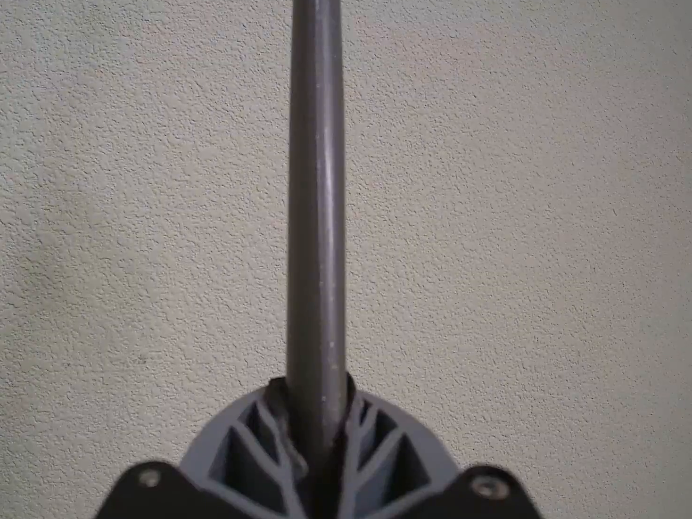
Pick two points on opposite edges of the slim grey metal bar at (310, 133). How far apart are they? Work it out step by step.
Actual size ≈ 1.4 cm
Edges: (289, 133), (344, 133)
Size in the image = 344 - 289 = 55 px
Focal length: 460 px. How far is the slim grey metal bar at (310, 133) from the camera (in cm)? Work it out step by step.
Distance from the camera = focal length * actual size / size in the image = 460 * 1.4 / 55 = 11.7 cm
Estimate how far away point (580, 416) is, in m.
0.402
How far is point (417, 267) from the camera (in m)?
0.341
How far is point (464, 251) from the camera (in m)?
0.355
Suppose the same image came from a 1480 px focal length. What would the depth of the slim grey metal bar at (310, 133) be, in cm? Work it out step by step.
Distance from the camera = focal length * actual size / size in the image = 1480 * 1.4 / 55 = 37.7 cm
